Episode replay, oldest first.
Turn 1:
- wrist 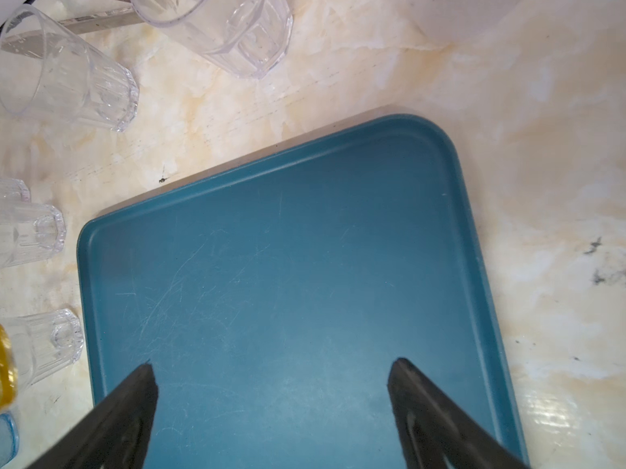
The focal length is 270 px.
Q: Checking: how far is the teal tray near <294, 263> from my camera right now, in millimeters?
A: Its depth is about 214 mm.
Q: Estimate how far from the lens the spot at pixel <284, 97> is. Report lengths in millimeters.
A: Roughly 217 mm from the viewpoint.
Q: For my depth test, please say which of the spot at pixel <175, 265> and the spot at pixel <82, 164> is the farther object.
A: The more distant is the spot at pixel <82, 164>.
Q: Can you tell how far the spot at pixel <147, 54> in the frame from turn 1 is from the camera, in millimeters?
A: Roughly 261 mm.
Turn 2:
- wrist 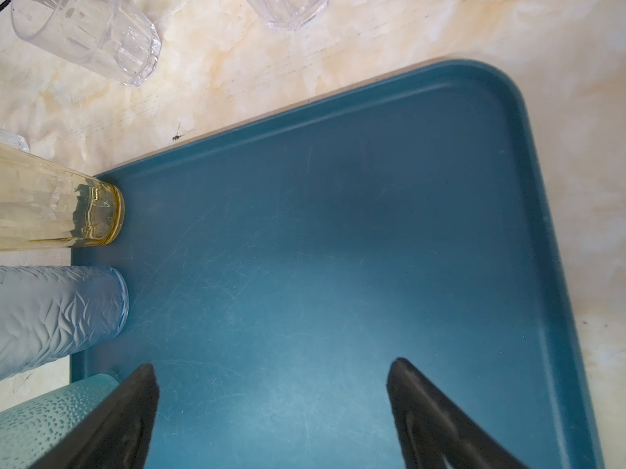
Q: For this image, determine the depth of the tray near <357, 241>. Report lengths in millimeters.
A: Close to 186 mm.
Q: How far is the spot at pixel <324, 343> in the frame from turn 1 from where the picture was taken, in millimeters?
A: The depth is 209 mm.
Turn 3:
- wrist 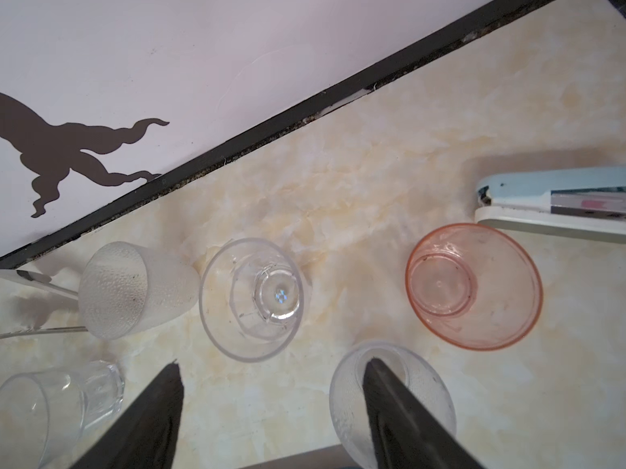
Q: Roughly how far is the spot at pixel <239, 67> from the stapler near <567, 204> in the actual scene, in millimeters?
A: roughly 302 mm
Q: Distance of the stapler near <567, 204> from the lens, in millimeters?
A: Its depth is about 237 mm.
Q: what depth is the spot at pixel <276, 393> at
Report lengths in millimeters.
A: Depth: 273 mm.
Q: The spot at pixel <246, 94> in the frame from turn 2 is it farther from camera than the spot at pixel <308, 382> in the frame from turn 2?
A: Yes.
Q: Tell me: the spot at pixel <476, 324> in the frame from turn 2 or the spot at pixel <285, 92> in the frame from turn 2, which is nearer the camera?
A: The spot at pixel <476, 324> in the frame from turn 2 is closer to the camera.
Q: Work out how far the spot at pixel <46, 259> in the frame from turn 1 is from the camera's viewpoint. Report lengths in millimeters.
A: That's 329 mm.
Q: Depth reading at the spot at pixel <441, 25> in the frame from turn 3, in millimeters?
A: Roughly 315 mm from the viewpoint.
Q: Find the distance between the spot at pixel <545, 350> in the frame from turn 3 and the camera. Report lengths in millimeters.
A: About 248 mm from the camera.
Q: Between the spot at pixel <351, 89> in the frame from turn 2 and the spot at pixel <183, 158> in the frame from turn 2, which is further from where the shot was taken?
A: The spot at pixel <183, 158> in the frame from turn 2, I'd say.
